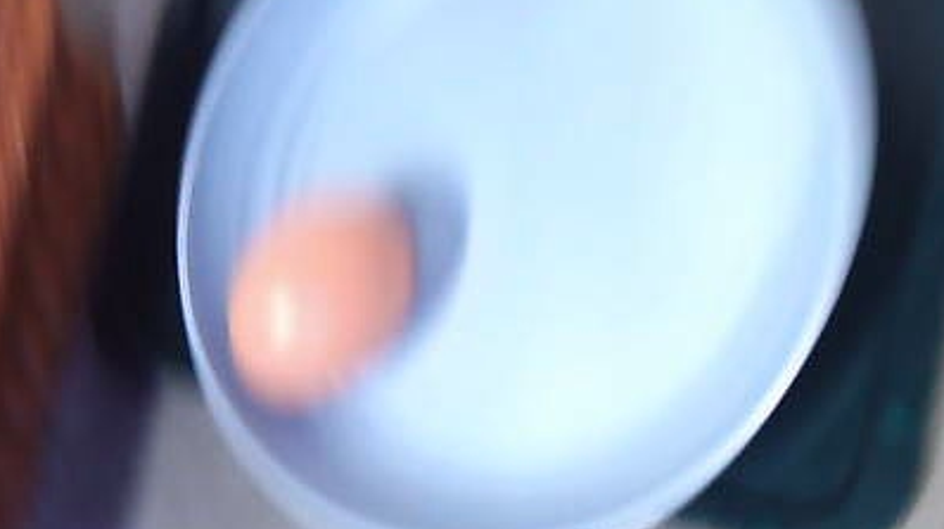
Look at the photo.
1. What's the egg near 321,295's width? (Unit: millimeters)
47 mm
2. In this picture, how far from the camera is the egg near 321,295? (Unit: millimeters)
276 mm
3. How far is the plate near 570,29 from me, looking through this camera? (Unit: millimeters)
291 mm
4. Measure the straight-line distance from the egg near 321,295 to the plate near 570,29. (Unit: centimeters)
9.7 cm
